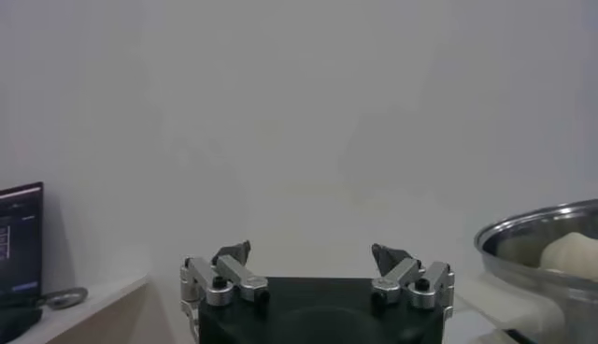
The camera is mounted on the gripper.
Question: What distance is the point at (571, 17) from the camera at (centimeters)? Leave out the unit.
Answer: 59.7

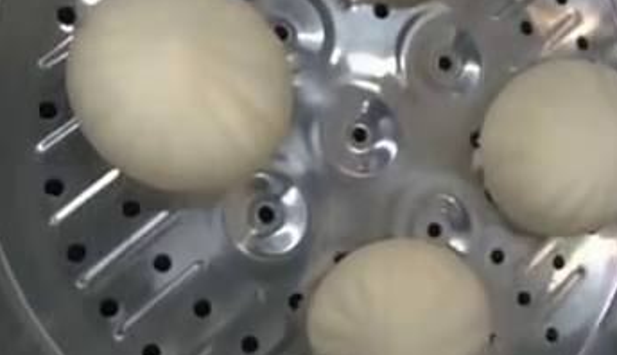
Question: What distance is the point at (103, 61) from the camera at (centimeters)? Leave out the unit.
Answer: 19.3

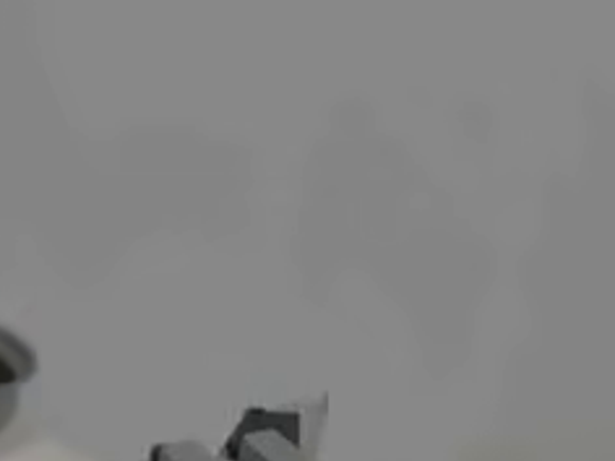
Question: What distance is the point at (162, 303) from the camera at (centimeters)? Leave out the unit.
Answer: 74.1

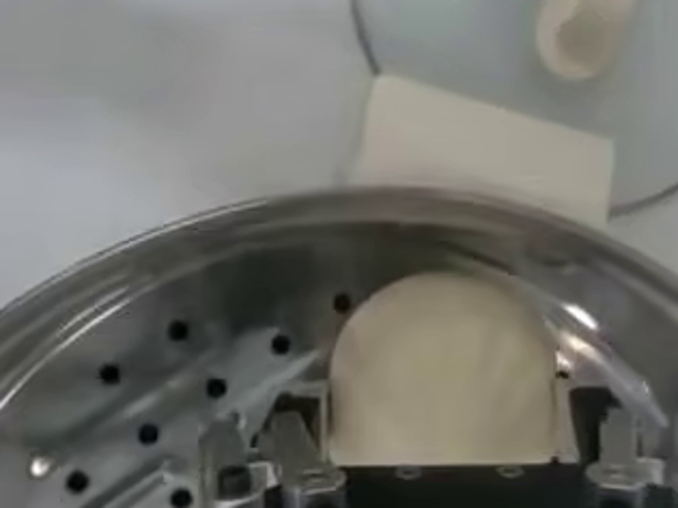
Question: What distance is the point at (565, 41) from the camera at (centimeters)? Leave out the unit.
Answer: 37.4

